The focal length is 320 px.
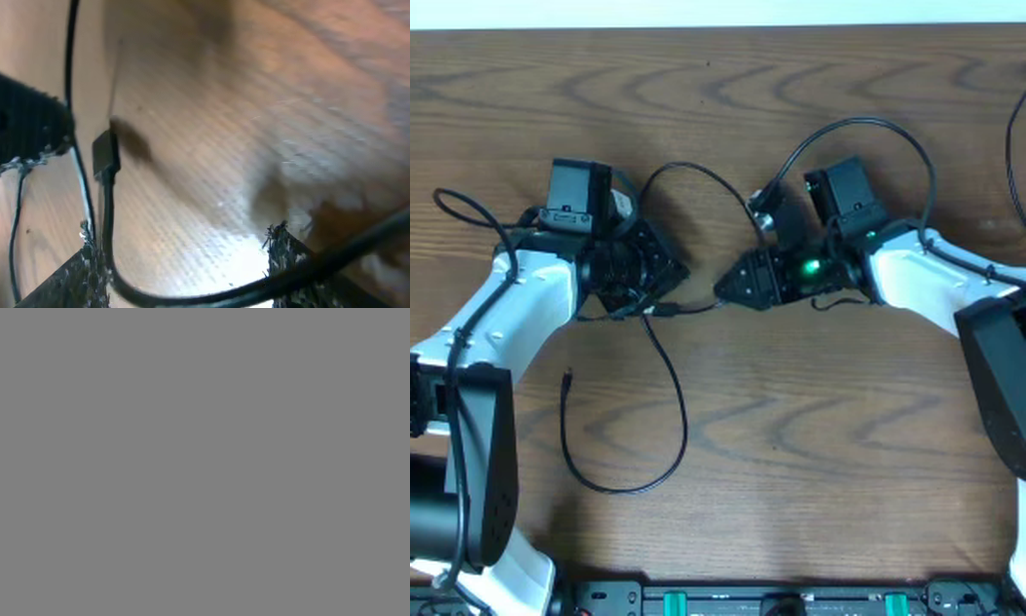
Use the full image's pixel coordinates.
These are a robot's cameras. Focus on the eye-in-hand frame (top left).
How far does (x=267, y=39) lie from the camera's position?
0.11 m

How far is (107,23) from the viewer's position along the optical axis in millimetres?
179

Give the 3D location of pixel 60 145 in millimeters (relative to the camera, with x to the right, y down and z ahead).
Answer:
(-46, -3, 96)

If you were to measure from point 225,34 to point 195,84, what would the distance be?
24 mm

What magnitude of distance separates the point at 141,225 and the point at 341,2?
126mm

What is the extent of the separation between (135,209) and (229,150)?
6.8cm

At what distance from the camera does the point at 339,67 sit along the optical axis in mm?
97

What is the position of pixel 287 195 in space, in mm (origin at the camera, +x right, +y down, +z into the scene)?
(27, 14, 108)

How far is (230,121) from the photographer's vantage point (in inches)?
4.84

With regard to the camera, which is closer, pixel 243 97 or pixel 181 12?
pixel 243 97

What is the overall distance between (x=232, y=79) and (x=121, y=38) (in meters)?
0.08

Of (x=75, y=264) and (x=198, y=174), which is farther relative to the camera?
(x=198, y=174)

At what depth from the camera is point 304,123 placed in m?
0.10

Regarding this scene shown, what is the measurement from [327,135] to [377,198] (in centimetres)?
2.2

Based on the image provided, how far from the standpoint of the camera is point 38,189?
25.1 cm

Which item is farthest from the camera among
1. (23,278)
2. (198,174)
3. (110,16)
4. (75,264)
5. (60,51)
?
(23,278)

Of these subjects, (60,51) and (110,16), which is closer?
(110,16)

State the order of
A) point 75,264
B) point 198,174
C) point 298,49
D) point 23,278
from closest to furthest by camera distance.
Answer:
point 75,264 < point 298,49 < point 198,174 < point 23,278

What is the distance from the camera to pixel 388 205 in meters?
0.09

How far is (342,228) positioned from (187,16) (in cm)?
10.3

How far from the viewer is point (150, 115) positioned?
15.4 centimetres

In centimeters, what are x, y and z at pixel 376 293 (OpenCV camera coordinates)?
(4.7, 3.8, 9.1)

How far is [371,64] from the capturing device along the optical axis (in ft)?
0.30
